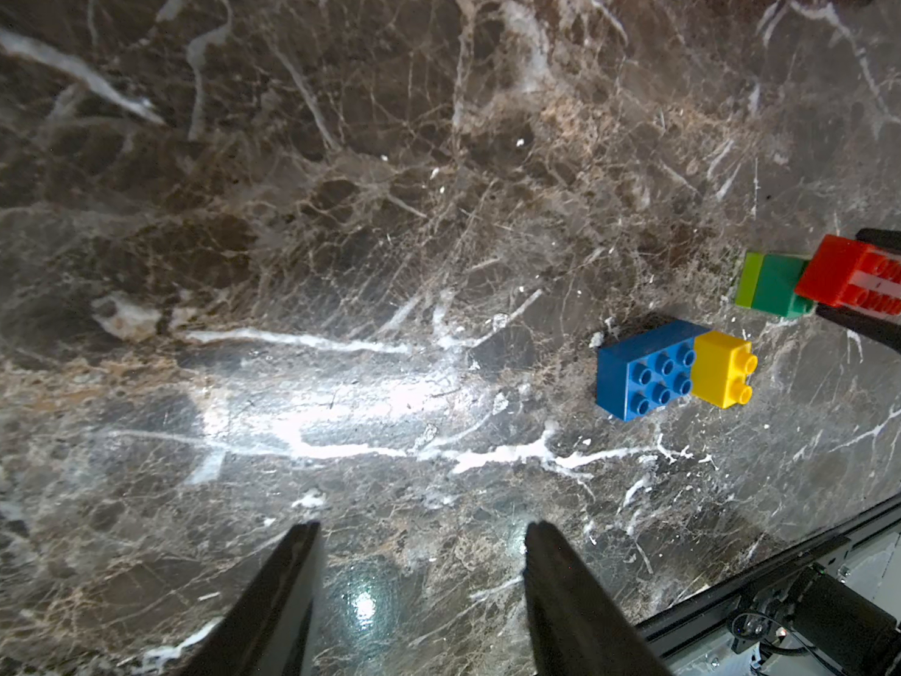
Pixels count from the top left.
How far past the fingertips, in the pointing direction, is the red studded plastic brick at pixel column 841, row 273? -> 5 in
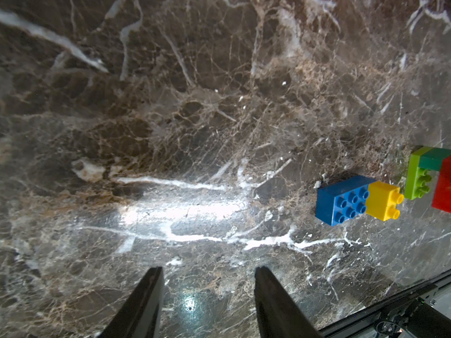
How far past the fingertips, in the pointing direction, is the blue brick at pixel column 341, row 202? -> 3 in
